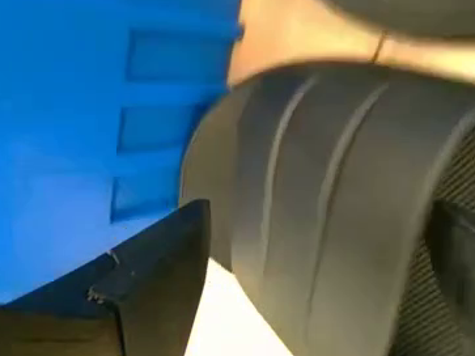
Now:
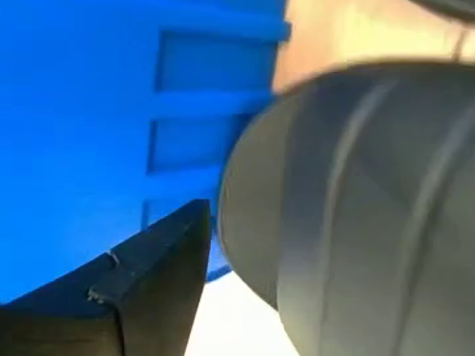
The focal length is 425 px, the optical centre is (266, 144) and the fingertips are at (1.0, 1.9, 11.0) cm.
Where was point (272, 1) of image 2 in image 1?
[227, 6]
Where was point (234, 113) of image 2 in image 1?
[193, 102]
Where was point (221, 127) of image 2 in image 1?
[181, 115]
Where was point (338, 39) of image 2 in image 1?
[283, 40]
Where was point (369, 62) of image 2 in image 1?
[306, 59]
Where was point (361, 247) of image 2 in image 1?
[294, 203]
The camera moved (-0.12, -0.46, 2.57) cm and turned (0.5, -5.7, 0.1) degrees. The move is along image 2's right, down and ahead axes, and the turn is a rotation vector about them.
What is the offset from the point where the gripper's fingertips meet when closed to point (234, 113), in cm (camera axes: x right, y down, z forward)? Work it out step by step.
Same point in image 1: (193, 102)
Lens distortion: small
With the camera's turn undone = (193, 102) rotated by (-0.5, 5.7, -0.1) degrees = (236, 106)
Shift in y = 106 - 113 = -7 px, too small to triangulate
Estimated depth ≈ 17.2 cm
Right of the camera = (x - centre x) · depth / focal length = (234 - 266) · 17.2 / 425 = -1.3 cm
Down from the camera = (y - centre y) · depth / focal length = (113 - 144) · 17.2 / 425 = -1.3 cm
Offset = (right, down, depth) - fingertips = (-1.3, -1.3, 17.2) - (1.0, 1.9, 11.0) = (-2.3, -3.2, 6.2) cm
Between the fingers? no
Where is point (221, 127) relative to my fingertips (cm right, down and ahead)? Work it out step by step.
Same point in image 1: (181, 115)
Lens distortion: small
With the camera's turn undone = (181, 115) rotated by (-0.5, 5.7, -0.1) degrees = (224, 119)
Shift in y = 119 - 127 = -8 px, too small to triangulate
Estimated depth ≈ 17.2 cm
Right of the camera = (x - centre x) · depth / focal length = (221 - 266) · 17.2 / 425 = -1.8 cm
Down from the camera = (y - centre y) · depth / focal length = (127 - 144) · 17.2 / 425 = -0.7 cm
Offset = (right, down, depth) - fingertips = (-1.8, -0.7, 17.2) - (1.0, 1.9, 11.0) = (-2.8, -2.6, 6.2) cm
Between the fingers? no
